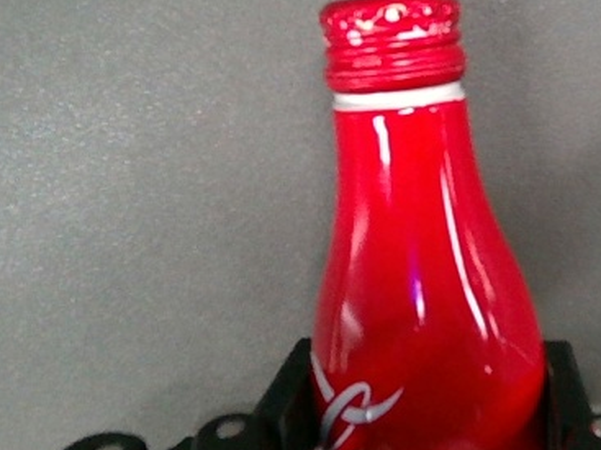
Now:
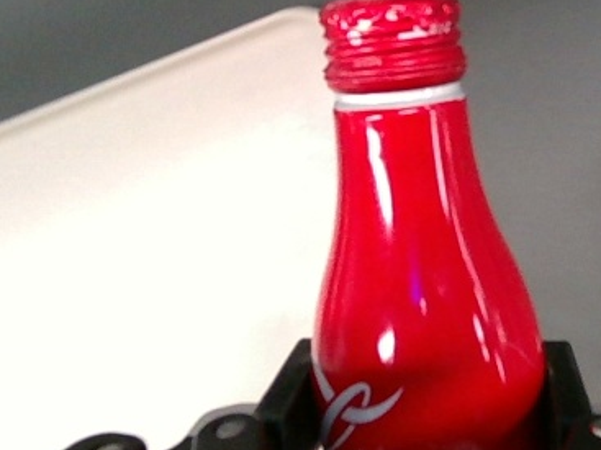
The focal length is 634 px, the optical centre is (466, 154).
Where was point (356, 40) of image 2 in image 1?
moved
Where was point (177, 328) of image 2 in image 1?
out of view
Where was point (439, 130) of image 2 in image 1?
moved
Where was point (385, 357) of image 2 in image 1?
moved
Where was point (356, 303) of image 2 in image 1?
moved
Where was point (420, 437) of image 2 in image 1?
moved
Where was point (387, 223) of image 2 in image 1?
moved
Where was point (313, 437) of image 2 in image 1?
on the gripper
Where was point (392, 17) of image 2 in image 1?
moved
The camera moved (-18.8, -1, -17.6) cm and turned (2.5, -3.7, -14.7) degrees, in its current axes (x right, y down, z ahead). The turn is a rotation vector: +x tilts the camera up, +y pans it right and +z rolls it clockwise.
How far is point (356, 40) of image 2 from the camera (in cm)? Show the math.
In image 1: it moved, so can't triangulate
Estimated depth: about 11.3 cm
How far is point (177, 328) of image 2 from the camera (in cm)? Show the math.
In image 1: out of view, so can't triangulate
Estimated depth: about 35.9 cm
